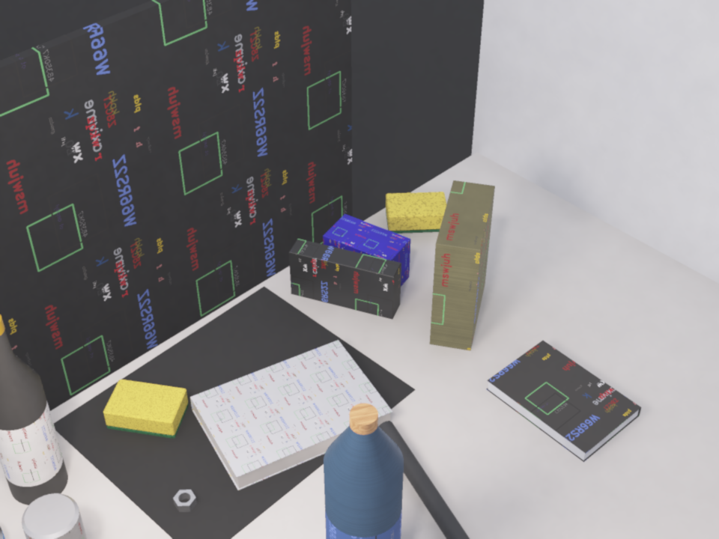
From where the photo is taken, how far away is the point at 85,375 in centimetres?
208.7

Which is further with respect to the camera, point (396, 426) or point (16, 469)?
point (396, 426)

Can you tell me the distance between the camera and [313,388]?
5.006ft

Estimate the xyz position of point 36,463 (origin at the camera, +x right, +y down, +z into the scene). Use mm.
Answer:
(-410, 246, 1359)

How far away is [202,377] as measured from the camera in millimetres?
1580

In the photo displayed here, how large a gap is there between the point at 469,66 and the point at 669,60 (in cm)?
192.7

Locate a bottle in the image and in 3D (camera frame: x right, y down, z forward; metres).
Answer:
[363, 480], at (0.004, 0.224, 1.133)

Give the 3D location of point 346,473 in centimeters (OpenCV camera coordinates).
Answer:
(-1.4, 21.7, 113.6)

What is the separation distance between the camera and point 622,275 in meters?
1.754

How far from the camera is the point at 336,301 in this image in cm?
169.3

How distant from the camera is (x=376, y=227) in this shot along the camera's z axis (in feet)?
5.631

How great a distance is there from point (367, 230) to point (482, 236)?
254 millimetres

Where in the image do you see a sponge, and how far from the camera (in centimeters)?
(415, 212), 181.9 centimeters

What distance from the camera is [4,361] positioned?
4.160 feet

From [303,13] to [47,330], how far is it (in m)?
0.762

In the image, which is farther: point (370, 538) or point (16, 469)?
point (16, 469)

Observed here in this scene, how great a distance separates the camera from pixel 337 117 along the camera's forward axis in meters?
2.258

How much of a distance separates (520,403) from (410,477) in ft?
0.677

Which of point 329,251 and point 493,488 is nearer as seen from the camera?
point 493,488
